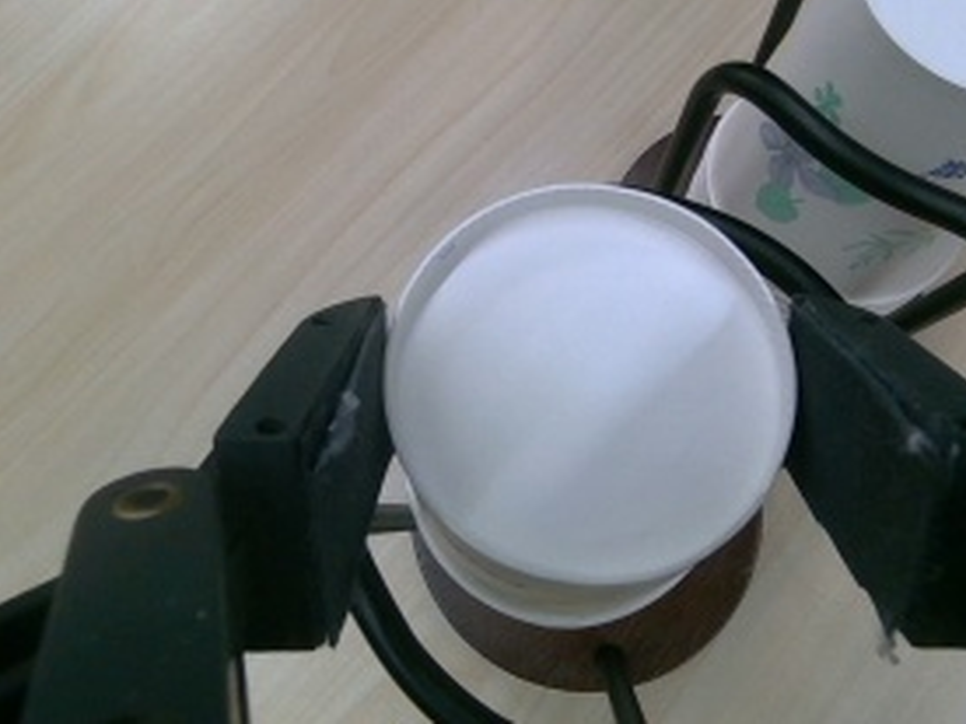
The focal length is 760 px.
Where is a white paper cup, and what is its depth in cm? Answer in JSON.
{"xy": [589, 351], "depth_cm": 9.3}
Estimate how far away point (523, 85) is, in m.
0.290
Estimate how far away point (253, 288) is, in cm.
26.6
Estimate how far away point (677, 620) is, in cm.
22.3
